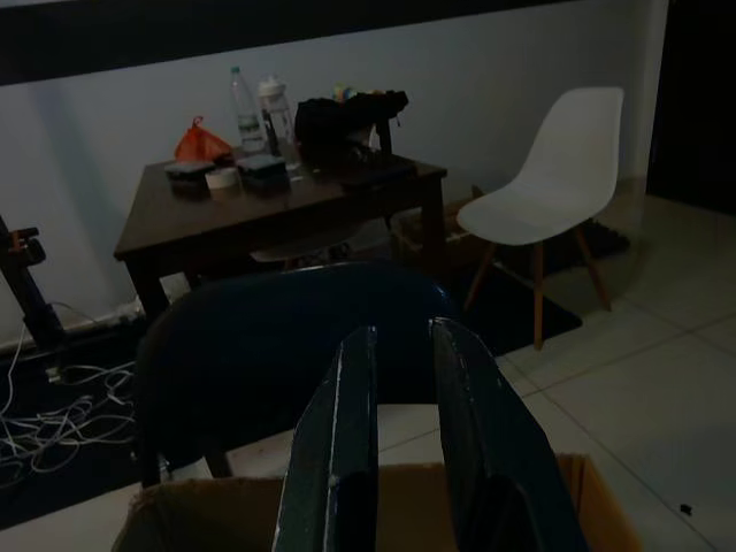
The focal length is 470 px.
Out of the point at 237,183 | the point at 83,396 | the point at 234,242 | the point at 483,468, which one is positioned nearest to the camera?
the point at 483,468

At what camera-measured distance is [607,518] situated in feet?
1.35

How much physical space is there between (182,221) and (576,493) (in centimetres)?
81.3

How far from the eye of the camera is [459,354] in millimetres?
88

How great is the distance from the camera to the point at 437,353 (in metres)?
0.10

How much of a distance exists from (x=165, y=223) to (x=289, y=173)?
1.117 feet

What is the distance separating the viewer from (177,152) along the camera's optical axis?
4.713 feet

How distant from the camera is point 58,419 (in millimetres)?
1404

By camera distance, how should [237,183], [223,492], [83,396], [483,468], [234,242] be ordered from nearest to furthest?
[483,468], [223,492], [234,242], [237,183], [83,396]

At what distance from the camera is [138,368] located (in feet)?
1.80

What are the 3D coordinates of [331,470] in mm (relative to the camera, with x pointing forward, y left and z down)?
(65, 5, 28)

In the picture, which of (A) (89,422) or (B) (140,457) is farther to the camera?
(A) (89,422)

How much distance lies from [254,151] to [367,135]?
0.39m

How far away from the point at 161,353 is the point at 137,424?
0.09 metres

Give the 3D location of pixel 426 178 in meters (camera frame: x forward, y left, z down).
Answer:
(0.979, -0.121, -0.187)

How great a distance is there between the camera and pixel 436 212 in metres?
1.02

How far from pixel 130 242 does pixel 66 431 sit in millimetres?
829

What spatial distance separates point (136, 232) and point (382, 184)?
0.49m

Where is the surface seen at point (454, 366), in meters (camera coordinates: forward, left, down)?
(0.087, -0.016, 0.018)

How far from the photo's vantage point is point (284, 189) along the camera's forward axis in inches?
40.70

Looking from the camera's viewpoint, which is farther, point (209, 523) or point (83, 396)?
point (83, 396)

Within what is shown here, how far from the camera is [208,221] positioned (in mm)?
913
